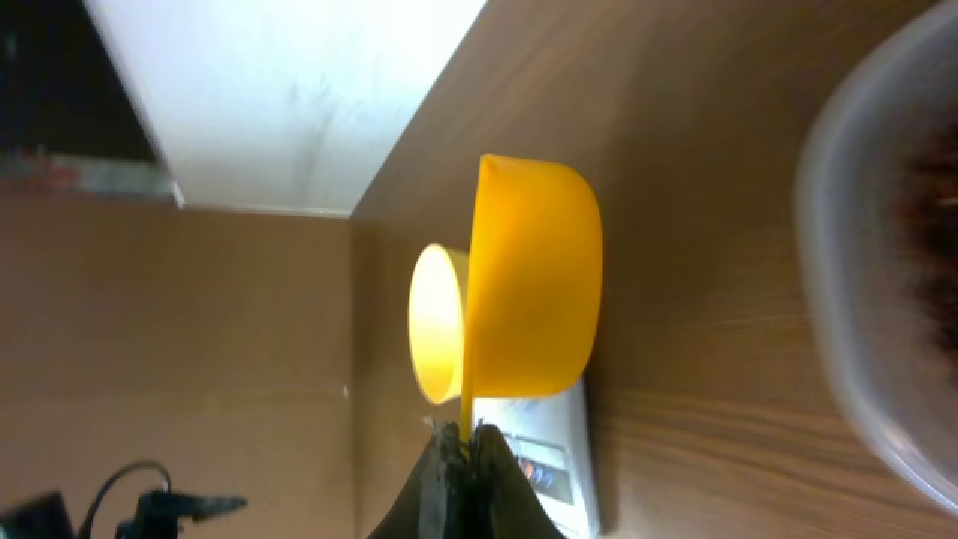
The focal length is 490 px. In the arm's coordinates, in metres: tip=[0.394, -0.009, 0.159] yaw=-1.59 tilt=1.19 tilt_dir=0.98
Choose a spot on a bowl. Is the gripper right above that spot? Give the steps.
Bowl: pixel (892, 104)
Where the gripper would land: (923, 392)
Offset right in the picture ~ 0.029 m (as if seen from straight overhead; perspective puts the point's pixel left of the landing spot)
Offset up in the picture ~ 0.078 m
Picture right, in the arm's axes = (cos(yaw), sin(yaw)) = (cos(-1.59), sin(-1.59)) = (-0.019, -1.000)
Picture up, in the arm's axes = (-sin(yaw), cos(yaw)) = (1.000, -0.019)
Move = offset right * picture right + offset up * picture up = 0.029 * (-0.019, -1.000) + 0.078 * (1.000, -0.019) = (0.077, -0.030) m
Goal = tip + move = (0.394, -0.009) + (0.077, -0.030) = (0.471, -0.039) m
Distance to move = sqrt(0.077**2 + (-0.030)**2) = 0.083 m
Lined up (within 0.02 m)? 0.083 >= 0.02, so no
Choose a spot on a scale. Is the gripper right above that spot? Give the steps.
Scale: pixel (544, 425)
Where the gripper would land: (923, 392)
Offset right in the picture ~ -0.207 m
Offset up in the picture ~ -0.050 m
Picture right, in the arm's axes = (cos(yaw), sin(yaw)) = (cos(-1.59), sin(-1.59)) = (-0.019, -1.000)
Picture up, in the arm's axes = (-sin(yaw), cos(yaw)) = (1.000, -0.019)
Move = offset right * picture right + offset up * picture up = -0.207 * (-0.019, -1.000) + (-0.050) * (1.000, -0.019) = (-0.046, 0.208) m
Goal = tip + move = (0.394, -0.009) + (-0.046, 0.208) = (0.348, 0.199) m
Distance to move = sqrt((-0.046)**2 + 0.208**2) = 0.213 m
Lined up (within 0.02 m)? 0.213 >= 0.02, so no
